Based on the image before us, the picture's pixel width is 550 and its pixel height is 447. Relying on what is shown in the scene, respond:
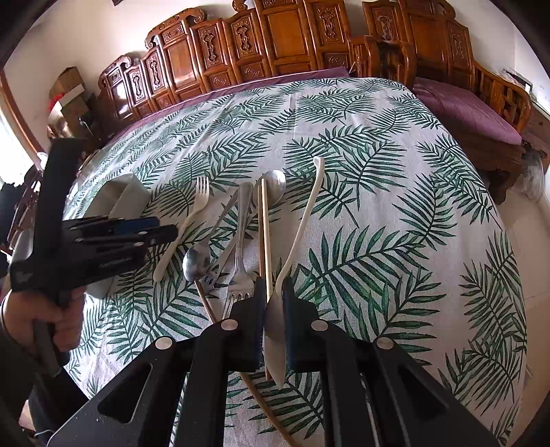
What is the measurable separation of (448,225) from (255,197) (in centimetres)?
23.1

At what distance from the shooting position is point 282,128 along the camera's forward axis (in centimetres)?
34.7

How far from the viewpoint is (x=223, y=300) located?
191mm

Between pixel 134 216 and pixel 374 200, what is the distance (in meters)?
0.343

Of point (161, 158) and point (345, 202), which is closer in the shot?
point (345, 202)

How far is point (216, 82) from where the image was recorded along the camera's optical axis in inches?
41.65

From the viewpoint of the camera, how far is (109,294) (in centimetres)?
22.6

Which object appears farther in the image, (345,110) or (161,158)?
(161,158)

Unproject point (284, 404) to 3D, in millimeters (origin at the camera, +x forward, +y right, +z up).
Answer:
(126, 9, -136)

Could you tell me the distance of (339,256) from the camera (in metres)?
0.190

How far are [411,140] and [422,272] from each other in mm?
224

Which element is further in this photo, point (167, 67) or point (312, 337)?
point (167, 67)

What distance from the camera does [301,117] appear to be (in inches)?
14.10

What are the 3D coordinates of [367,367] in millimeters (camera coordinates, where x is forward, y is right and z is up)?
(64, 37, -52)

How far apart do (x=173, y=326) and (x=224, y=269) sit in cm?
8.3

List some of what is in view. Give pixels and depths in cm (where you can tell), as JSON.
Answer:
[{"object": "metal fork", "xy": [240, 247], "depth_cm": 22.0}, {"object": "white plastic spoon", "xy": [299, 227]}, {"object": "metal spoon", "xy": [275, 187], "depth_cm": 24.0}]

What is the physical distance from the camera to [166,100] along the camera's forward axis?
117.6 cm

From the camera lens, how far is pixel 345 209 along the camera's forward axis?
21.7 centimetres
